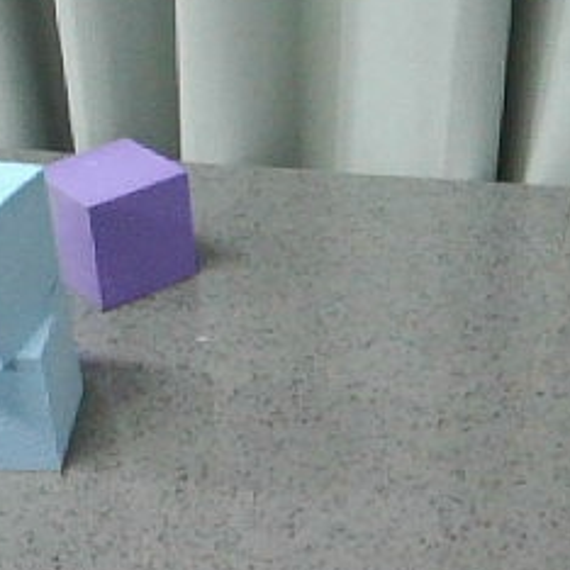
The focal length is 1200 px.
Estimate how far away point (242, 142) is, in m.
0.75
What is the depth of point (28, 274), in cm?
48.0
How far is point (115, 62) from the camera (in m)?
0.77
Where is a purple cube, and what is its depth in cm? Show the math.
Location: (120, 196)
Opposite edges: (112, 143), (135, 297)
Apparent span = √((135 - 112)² + (297 - 143)²) = 156 px
True span ≈ 8.3 cm
Distance from the camera = focal length × true span / apparent span = 1200 × 8.3 / 156 = 63.8 cm
